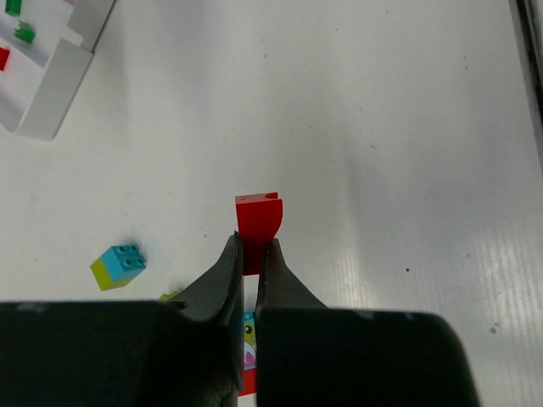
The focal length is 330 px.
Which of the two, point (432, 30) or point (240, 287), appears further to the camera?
point (432, 30)

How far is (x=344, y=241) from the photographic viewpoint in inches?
10.96

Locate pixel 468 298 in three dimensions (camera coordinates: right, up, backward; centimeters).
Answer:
(14.5, -6.8, -24.1)

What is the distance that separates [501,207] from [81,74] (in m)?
0.467

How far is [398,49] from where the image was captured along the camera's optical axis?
268 millimetres

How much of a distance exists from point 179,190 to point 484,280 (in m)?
0.282

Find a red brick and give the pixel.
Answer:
[256,222]

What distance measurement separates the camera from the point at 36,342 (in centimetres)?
3.2

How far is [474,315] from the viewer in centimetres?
23.9

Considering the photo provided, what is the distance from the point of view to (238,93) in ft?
1.066

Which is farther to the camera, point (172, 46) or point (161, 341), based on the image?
point (172, 46)

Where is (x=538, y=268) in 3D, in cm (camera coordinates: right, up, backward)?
(18.4, -4.3, -22.6)

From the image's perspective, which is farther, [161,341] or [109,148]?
[109,148]

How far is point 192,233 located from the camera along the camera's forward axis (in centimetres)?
33.8

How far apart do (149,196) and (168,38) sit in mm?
175

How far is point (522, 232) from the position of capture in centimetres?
23.0

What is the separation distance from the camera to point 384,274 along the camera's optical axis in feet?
0.868

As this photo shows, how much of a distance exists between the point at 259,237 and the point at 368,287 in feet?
0.541
